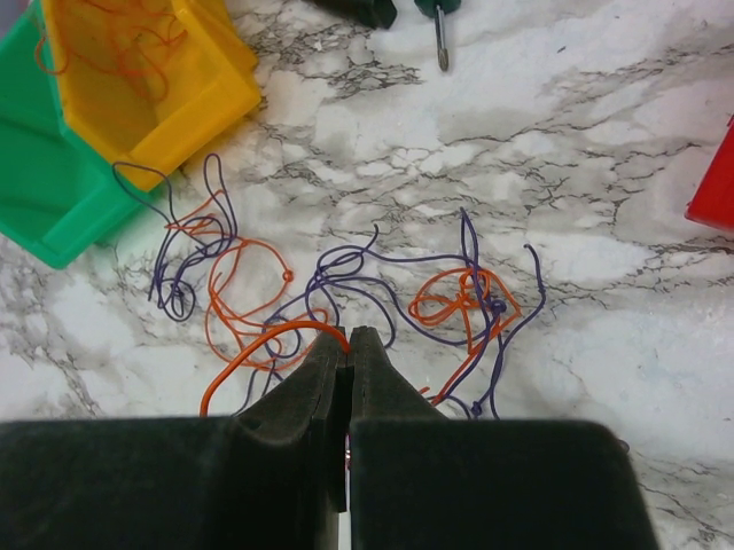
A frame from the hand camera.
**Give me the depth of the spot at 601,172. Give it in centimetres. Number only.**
22

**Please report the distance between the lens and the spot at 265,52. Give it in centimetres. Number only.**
34

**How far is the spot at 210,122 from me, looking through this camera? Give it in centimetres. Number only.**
31

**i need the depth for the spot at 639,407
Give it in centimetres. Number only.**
20

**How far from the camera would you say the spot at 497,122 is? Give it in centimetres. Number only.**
25

